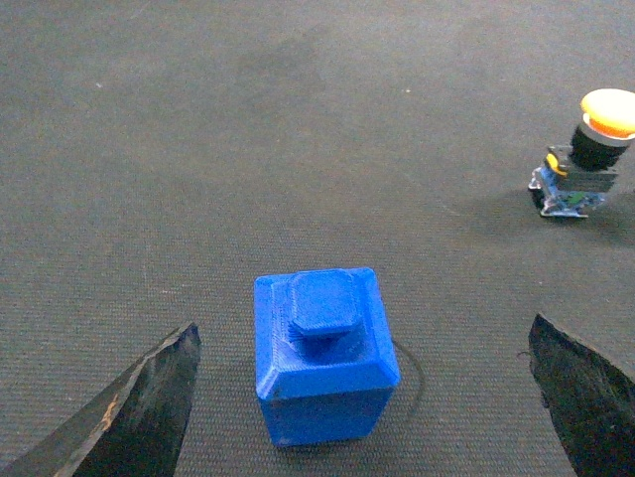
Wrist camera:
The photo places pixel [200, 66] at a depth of 39.3 centimetres.
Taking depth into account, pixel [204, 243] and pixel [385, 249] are 11.1 centimetres apart.
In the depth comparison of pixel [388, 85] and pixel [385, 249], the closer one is pixel [385, 249].
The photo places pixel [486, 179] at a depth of 29.6 centimetres.
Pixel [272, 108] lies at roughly 34.7 centimetres from the camera.
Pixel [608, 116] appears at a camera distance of 21.8 centimetres.
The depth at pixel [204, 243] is 24.7 centimetres.
